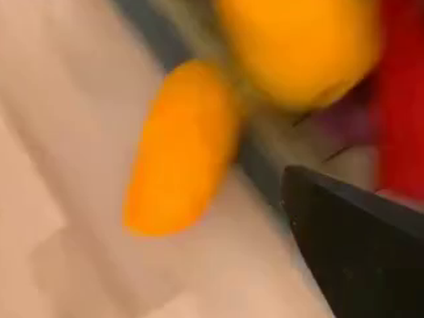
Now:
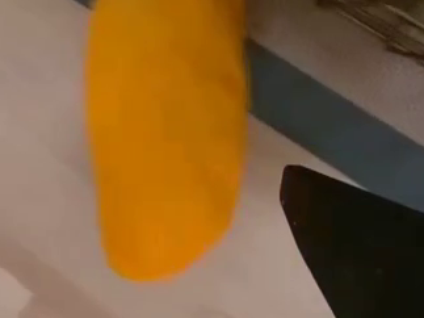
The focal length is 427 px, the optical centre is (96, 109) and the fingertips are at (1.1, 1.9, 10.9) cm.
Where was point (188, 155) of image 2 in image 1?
[183, 174]
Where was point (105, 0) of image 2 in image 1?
[171, 81]
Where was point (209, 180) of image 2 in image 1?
[190, 191]
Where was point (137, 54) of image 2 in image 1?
[176, 115]
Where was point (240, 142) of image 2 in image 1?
[212, 181]
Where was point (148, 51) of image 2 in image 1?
[182, 116]
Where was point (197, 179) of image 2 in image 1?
[184, 188]
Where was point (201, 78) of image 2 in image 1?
[202, 141]
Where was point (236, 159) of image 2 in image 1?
[207, 188]
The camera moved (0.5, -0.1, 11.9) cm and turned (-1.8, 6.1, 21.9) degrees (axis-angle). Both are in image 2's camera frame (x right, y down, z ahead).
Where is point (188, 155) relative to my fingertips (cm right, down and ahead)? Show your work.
Match in image 1: (183, 174)
Lens distortion: small
Corrected for the turn = (183, 174) rotated by (1.8, -6.1, -21.9) degrees = (152, 132)
Parallax in x = 152 - 188 = -36 px
Pixels from centre = 152 - 96 = 56 px
Depth = (focal length * move right - pixels from centre * move ahead) / parallax = (427 * 0.5 - 56 * 11.9) / (-36) = (213.5 - 666.4) / (-36) = -452.9 / (-36) = 12.6 cm
Right of the camera = (x - centre x) * depth / focal length = (188 - 96) * 12.6 / 427 = 2.7 cm
Down from the camera = (y - centre y) * depth / focal length = (155 - 109) * 12.6 / 427 = 1.4 cm
From the fingertips = (right, down, depth) - fingertips = (2.7, 1.4, 12.6) - (1.1, 1.9, 10.9) = (1.6, -0.5, 1.7) cm
Would closing now pinch that exact spot? no
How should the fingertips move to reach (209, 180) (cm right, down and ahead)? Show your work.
Match in image 1: (190, 191)
Lens distortion: small
Corrected for the turn = (190, 191) rotated by (1.8, -6.1, -21.9) degrees = (165, 145)
Parallax in x = 165 - 209 = -44 px
Pixels from centre = 165 - 96 = 69 px
Depth = (focal length * move right - pixels from centre * move ahead) / parallax = (427 * 0.5 - 69 * 11.9) / (-44) = (213.5 - 821.1) / (-44) = -607.6 / (-44) = 13.8 cm
Right of the camera = (x - centre x) * depth / focal length = (209 - 96) * 13.8 / 427 = 3.7 cm
Down from the camera = (y - centre y) * depth / focal length = (180 - 109) * 13.8 / 427 = 2.3 cm
From the fingertips = (right, down, depth) - fingertips = (3.7, 2.3, 13.8) - (1.1, 1.9, 10.9) = (2.6, 0.4, 2.9) cm
Would closing now pinch that exact spot? no
